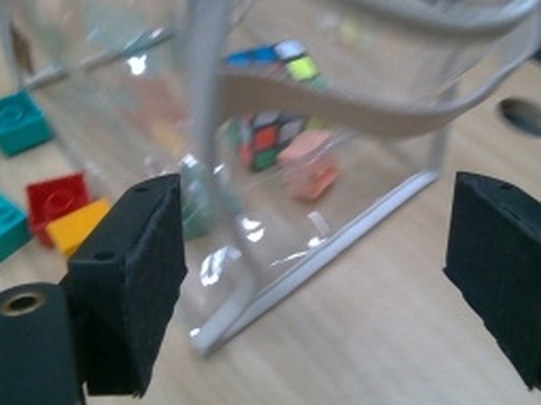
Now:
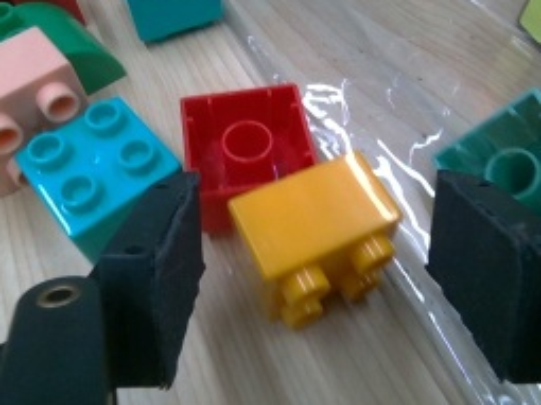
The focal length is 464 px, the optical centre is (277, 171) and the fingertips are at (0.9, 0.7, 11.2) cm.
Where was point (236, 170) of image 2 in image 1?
[53, 214]
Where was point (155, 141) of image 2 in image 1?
[12, 206]
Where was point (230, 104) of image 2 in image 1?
[50, 184]
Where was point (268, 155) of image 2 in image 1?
[69, 205]
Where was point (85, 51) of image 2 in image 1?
out of view
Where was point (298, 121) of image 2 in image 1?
[83, 189]
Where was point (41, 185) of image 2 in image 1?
out of view
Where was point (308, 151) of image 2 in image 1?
[87, 201]
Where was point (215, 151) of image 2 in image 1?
[43, 207]
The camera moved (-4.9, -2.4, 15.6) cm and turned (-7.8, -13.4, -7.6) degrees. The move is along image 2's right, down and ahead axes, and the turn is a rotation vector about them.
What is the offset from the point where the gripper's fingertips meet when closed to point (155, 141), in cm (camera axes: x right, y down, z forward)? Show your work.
Same point in image 1: (12, 206)
Lens distortion: small
With the camera's turn undone = (12, 206) rotated by (7.8, 13.4, 7.6) degrees = (142, 117)
Shift in y = 117 − 141 = -24 px
Pixels from centre = 117 − 171 = -54 px
Depth = (focal length × move down − pixels from centre × move ahead) ÷ shift = (464 × (-2.4) − (-54) × 15.6) ÷ (-24) = (-1113.6 − (-842.4)) ÷ (-24) = -271.2 ÷ (-24) = 11.3 cm
Right of the camera = (x − centre x) × depth ÷ focal length = (155 − 277) × 11.3 ÷ 464 = -3.0 cm
Down from the camera = (y − centre y) × depth ÷ focal length = (141 − 171) × 11.3 ÷ 464 = -0.7 cm
Offset = (right, down, depth) − fingertips = (-3.0, -0.7, 11.3) − (0.9, 0.7, 11.2) = (-3.9, -1.4, 0.1) cm
Would closing now pinch that exact spot? maybe
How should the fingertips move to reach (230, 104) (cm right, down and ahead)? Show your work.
Same point in image 1: (50, 184)
Lens distortion: small
With the camera's turn undone = (50, 184) rotated by (7.8, 13.4, 7.6) degrees = (175, 101)
Shift in x = 175 − 230 = -55 px
Pixels from centre = 175 − 277 = -102 px
Depth = (focal length × move right − pixels from centre × move ahead) ÷ shift = (464 × (-4.9) − (-102) × 15.6) ÷ (-55) = (-2273.6 − (-1591.2)) ÷ (-55) = -682.4 ÷ (-55) = 12.4 cm
Right of the camera = (x − centre x) × depth ÷ focal length = (230 − 277) × 12.4 ÷ 464 = -1.3 cm
Down from the camera = (y − centre y) × depth ÷ focal length = (104 − 171) × 12.4 ÷ 464 = -1.8 cm
Offset = (right, down, depth) − fingertips = (-1.3, -1.8, 12.4) − (0.9, 0.7, 11.2) = (-2.2, -2.5, 1.2) cm
Would closing now pinch that exact spot? no
